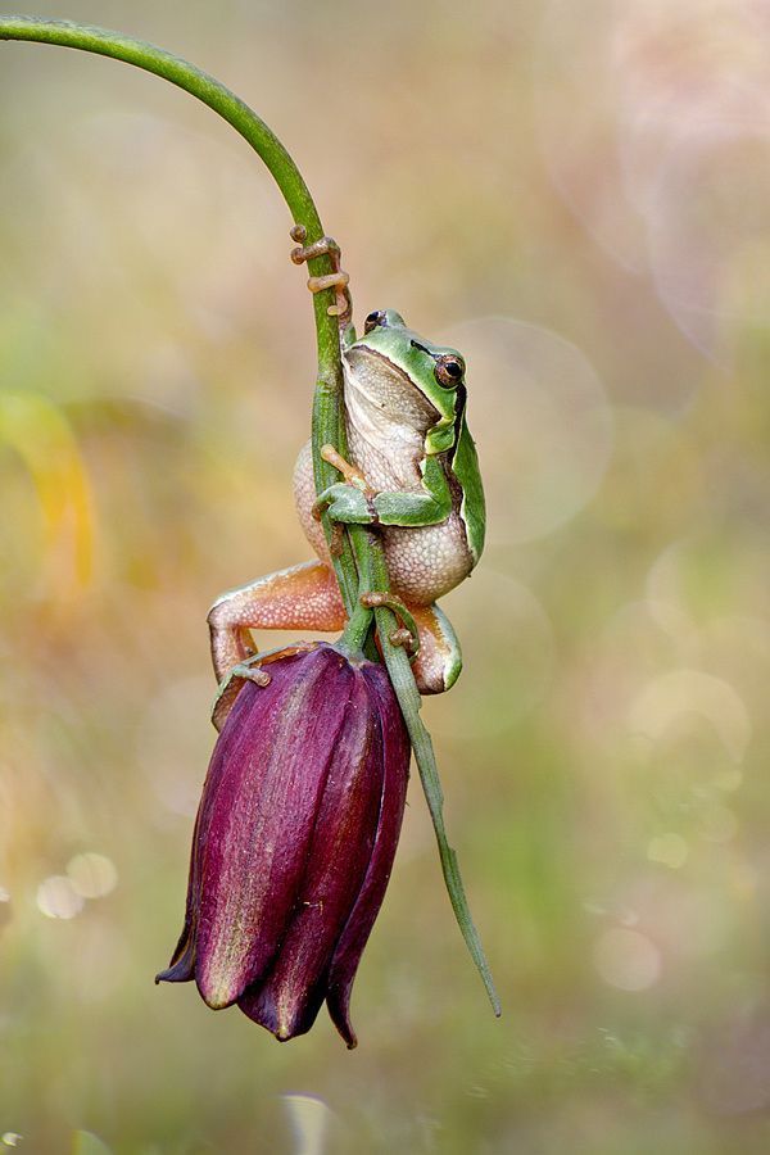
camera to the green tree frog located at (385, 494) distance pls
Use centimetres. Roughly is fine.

Roughly 19 centimetres.

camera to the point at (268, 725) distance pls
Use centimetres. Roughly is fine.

Roughly 19 centimetres.

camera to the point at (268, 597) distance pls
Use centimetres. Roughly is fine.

Roughly 21 centimetres.

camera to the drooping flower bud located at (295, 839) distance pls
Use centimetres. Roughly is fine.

Roughly 18 centimetres.

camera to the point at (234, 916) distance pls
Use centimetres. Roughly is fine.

Roughly 18 centimetres.

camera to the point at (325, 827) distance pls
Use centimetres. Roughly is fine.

Roughly 18 centimetres.

